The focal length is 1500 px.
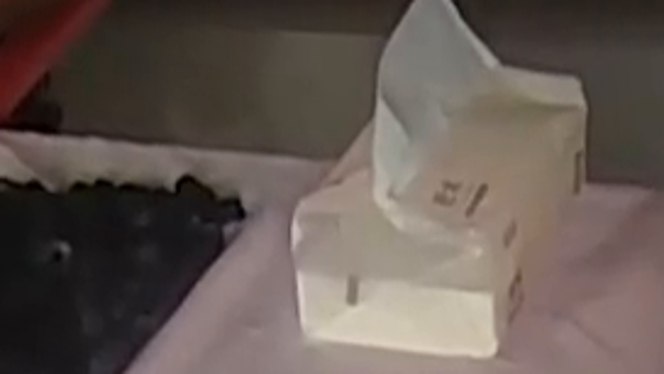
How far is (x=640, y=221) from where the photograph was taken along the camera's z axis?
0.715 meters

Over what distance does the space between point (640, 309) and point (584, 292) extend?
55 millimetres

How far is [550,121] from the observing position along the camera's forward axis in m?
0.699

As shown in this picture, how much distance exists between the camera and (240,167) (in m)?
0.763

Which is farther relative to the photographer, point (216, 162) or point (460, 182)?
point (216, 162)

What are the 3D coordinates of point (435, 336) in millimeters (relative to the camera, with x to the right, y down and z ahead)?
(43, 62, 623)

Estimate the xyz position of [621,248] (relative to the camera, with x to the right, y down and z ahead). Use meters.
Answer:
(0.137, 0.029, 0.704)

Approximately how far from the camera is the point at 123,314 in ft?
2.151

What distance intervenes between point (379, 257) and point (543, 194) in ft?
0.378

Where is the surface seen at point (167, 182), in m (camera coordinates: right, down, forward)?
(-0.084, -0.002, 0.774)

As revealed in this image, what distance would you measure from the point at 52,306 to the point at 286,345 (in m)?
0.101

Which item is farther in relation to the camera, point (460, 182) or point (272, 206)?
point (272, 206)

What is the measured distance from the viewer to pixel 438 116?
68.5cm

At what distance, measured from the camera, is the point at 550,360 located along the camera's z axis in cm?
61.2

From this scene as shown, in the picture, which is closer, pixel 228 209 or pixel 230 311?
pixel 230 311

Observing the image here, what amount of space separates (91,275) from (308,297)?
10.0 centimetres

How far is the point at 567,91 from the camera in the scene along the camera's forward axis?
71.3 centimetres

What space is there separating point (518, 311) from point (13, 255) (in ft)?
0.727

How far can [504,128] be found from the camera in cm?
69.5

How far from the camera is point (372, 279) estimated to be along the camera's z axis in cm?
62.3

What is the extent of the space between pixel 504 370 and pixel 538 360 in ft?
0.049
